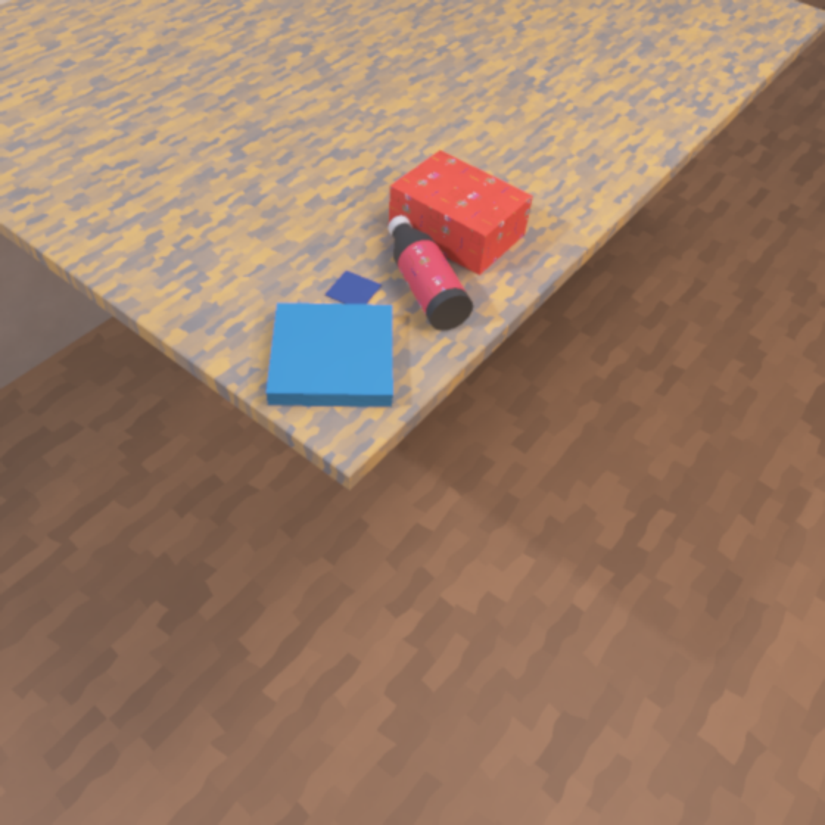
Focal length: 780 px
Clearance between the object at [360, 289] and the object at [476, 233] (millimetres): 102 millimetres
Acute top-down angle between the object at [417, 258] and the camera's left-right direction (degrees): 68 deg
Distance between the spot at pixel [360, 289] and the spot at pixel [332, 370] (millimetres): 166 millimetres
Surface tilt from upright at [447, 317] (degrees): 0 deg
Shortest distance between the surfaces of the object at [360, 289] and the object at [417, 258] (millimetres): 30 millimetres
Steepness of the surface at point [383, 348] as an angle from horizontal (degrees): 1 deg
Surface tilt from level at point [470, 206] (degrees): 0 deg
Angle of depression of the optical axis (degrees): 52 deg
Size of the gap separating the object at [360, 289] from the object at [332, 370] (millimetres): 12 millimetres
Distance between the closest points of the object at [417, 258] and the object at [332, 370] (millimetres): 33 millimetres
